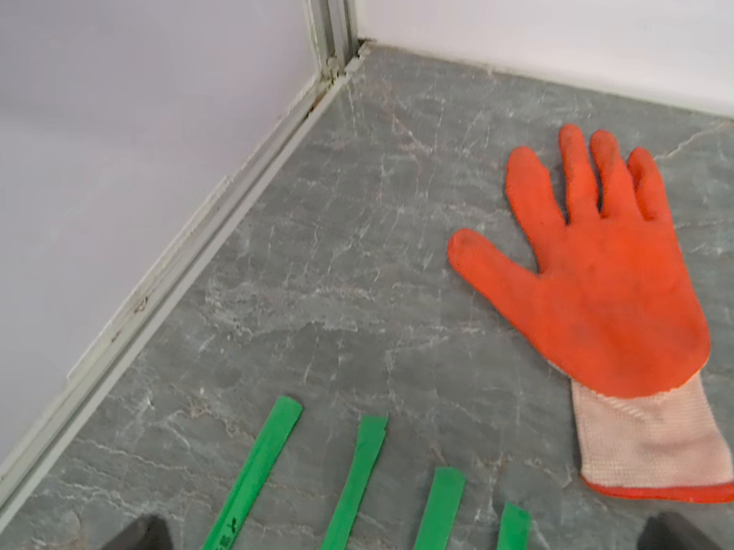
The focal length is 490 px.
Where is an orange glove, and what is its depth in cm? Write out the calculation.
Location: (609, 314)
Edges: (535, 154), (641, 498)
Size in pixels = sqrt((641 - 535)^2 + (498 - 154)^2) = 360 px
True size: about 20.3 cm
Distance = focal length * true size / size in pixels = 490 * 20.3 / 360 = 27.6 cm
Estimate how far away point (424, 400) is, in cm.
25.2
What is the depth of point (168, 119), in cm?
33.5
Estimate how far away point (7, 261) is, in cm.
26.2
